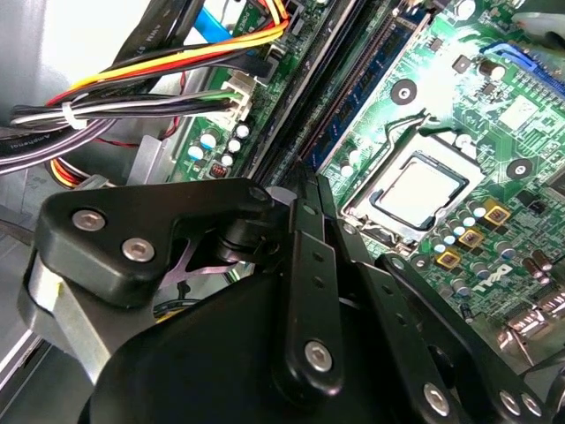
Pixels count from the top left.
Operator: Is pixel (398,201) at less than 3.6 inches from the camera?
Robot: No
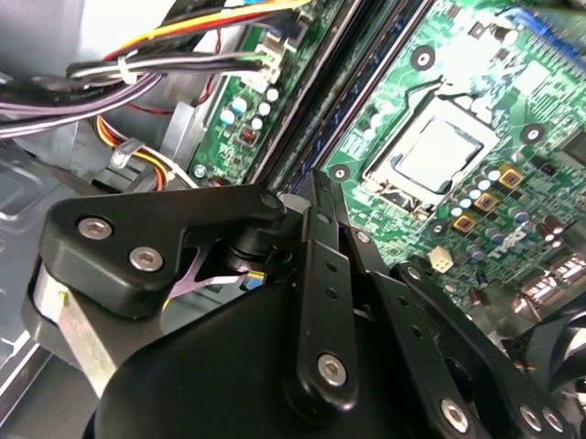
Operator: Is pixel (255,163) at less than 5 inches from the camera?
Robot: No
